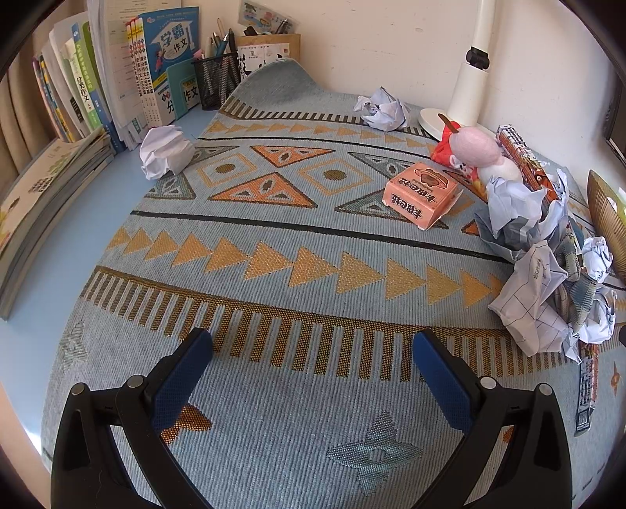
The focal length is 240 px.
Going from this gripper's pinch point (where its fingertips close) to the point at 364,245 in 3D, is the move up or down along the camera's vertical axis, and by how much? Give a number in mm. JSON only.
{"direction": "up", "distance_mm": 45}

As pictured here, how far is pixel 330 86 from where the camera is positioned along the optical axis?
0.328 m

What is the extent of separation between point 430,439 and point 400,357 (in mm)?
47

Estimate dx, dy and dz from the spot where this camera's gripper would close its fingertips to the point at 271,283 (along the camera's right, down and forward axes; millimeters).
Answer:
(-21, -23, 1)

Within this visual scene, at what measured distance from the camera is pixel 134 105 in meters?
0.227

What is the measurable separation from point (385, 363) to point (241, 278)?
0.295ft

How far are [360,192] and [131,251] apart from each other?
0.182 m

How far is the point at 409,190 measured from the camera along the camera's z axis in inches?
5.91

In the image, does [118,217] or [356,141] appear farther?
[356,141]

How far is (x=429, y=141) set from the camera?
0.795ft

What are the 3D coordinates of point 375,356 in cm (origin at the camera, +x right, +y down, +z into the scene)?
(3.2, 4.6, 10.8)

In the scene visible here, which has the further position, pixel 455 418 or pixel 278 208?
pixel 278 208

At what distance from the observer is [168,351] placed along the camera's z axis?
4.17 inches

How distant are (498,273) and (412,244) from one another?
7.2 cm

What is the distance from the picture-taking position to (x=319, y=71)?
0.308m

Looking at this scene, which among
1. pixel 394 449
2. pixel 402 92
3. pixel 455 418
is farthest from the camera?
pixel 402 92

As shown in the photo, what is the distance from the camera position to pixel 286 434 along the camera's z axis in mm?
86

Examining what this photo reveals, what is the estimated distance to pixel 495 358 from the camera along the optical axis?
0.101m

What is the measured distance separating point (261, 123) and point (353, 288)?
0.242 meters

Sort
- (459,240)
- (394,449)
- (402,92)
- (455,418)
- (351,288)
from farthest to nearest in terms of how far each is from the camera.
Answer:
(402,92) → (459,240) → (351,288) → (394,449) → (455,418)

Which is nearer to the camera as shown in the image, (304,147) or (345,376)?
(345,376)

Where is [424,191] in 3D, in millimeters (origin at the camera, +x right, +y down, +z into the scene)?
(80, -49, 150)

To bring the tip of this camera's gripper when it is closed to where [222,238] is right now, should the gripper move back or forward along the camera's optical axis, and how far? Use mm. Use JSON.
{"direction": "forward", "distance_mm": 20}

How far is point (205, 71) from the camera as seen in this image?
263mm

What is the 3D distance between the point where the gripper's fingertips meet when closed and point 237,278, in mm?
48

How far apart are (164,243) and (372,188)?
16.3cm

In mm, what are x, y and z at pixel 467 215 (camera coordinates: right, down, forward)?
(131, -39, 168)
